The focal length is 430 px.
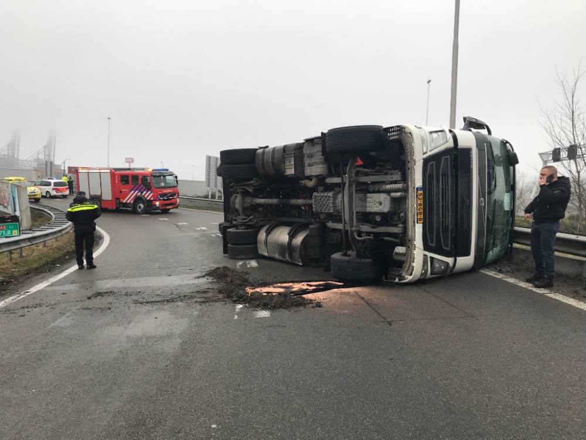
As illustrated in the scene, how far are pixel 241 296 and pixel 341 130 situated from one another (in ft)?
8.96

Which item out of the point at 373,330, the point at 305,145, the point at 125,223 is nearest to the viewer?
the point at 373,330

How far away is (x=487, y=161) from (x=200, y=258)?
6.11 metres

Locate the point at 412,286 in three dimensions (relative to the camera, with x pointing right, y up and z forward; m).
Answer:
(1.66, -0.92, 5.95)

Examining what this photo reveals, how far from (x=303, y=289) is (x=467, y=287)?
7.32ft

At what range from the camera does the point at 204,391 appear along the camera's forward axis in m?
3.10

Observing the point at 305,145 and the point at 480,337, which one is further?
the point at 305,145

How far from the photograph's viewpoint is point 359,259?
240 inches

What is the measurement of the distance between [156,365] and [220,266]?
15.9ft

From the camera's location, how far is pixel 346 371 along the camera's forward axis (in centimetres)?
337

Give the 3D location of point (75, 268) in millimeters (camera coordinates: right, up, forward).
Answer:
(-4415, -983, 8711)

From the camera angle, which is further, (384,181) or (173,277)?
(173,277)

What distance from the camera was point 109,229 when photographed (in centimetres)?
1680

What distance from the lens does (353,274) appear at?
607cm

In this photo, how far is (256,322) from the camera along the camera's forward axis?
183 inches

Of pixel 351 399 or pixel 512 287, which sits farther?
pixel 512 287

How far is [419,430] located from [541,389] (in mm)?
1072

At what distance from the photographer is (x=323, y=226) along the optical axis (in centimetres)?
725

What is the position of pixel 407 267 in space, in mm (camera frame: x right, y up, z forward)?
(1546, -637, 5781)

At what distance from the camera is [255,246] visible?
900cm

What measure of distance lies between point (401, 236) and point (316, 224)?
1.77m

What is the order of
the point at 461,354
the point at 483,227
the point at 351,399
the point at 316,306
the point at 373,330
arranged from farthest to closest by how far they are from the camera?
the point at 483,227 → the point at 316,306 → the point at 373,330 → the point at 461,354 → the point at 351,399

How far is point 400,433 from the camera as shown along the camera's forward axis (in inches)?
99.0
